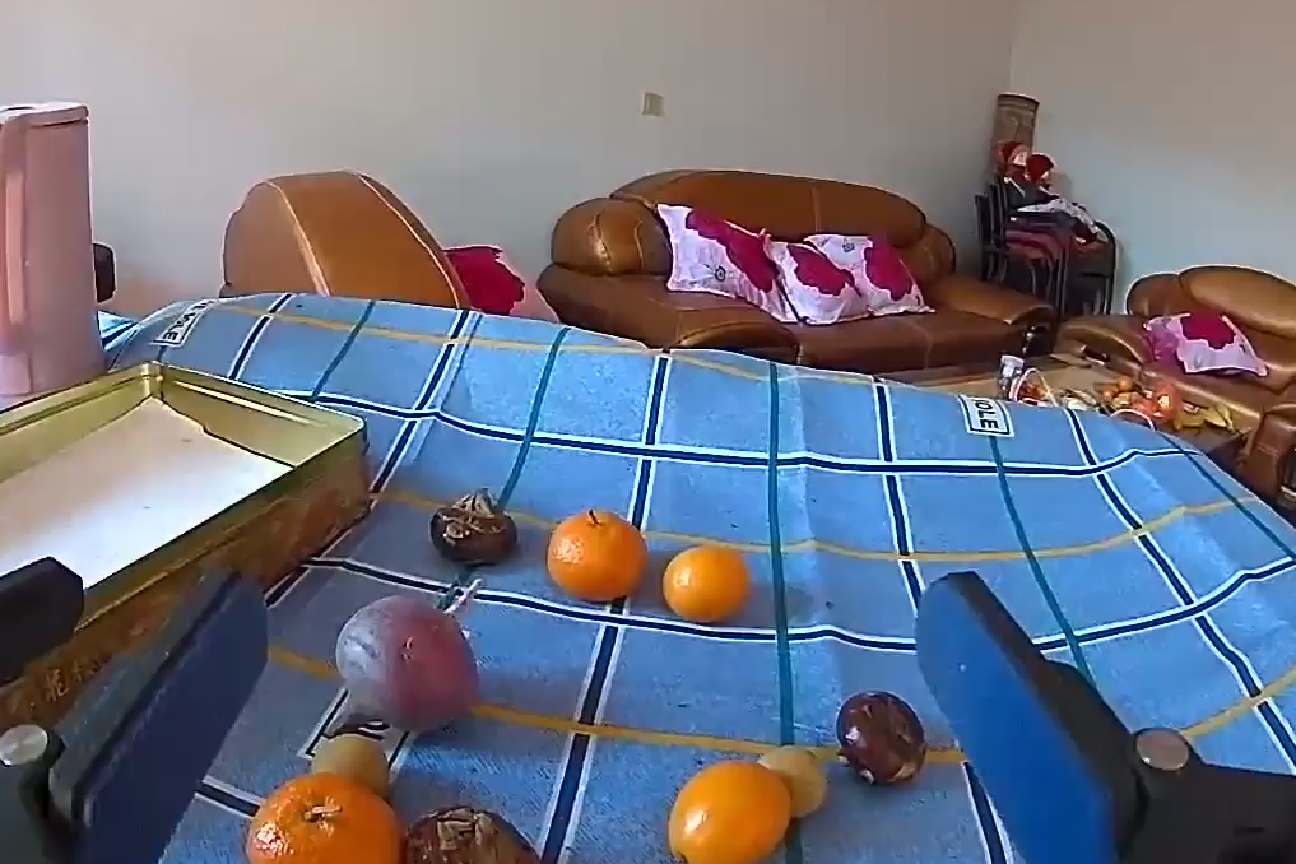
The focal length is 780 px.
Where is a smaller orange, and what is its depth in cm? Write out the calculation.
Position in the image: (705, 580)
Opposite edges: (663, 583), (749, 583)
Span in the image = 749 - 663 = 86 px
Real span: about 4.0 cm
Distance = focal length * real span / span in the image = 780 * 4.0 / 86 = 36.3 cm
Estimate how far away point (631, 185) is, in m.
3.040
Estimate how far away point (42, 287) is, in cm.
47.9
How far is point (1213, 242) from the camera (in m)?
2.985
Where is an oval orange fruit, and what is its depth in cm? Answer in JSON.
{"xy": [323, 834], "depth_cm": 17.3}
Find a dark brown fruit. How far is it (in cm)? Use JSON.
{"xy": [470, 863], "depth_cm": 17.9}
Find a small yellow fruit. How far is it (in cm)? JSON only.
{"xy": [797, 765], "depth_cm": 22.8}
